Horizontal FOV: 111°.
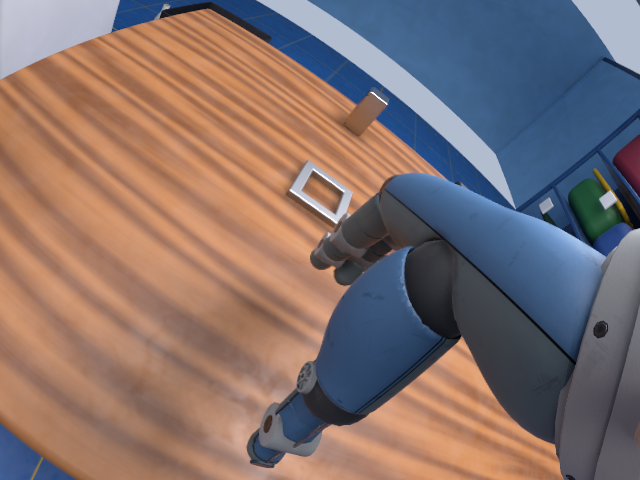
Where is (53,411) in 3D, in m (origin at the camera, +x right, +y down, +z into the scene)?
(-0.229, 0.147, 0.191)

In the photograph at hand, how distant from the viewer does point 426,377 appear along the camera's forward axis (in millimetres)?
454

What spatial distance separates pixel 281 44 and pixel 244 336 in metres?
3.229

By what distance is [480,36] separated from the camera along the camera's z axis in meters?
4.366

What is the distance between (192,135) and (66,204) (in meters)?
0.222

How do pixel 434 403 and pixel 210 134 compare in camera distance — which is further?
pixel 210 134

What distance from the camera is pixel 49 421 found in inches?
7.23

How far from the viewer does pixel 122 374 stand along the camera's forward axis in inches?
9.75

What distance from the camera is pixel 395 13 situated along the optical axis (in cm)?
454.2

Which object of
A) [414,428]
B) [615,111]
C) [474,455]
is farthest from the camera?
[615,111]

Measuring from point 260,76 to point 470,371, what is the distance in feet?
2.414

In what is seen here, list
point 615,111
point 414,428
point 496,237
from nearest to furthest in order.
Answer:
point 496,237, point 414,428, point 615,111

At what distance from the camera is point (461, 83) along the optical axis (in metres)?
5.032

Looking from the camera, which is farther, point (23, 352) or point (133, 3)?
point (133, 3)

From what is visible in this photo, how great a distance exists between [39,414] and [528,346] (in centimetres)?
33.6

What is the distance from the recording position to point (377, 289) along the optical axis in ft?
0.393

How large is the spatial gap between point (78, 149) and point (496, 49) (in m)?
6.122

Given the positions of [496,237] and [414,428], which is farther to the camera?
[414,428]

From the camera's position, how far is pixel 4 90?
28.8 cm

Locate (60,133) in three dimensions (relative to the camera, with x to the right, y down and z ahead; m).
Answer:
(-0.341, -0.140, 0.324)

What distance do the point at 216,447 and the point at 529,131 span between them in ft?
21.445

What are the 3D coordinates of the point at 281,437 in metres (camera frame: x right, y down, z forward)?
(-0.022, 0.111, 0.161)

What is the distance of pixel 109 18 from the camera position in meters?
1.179
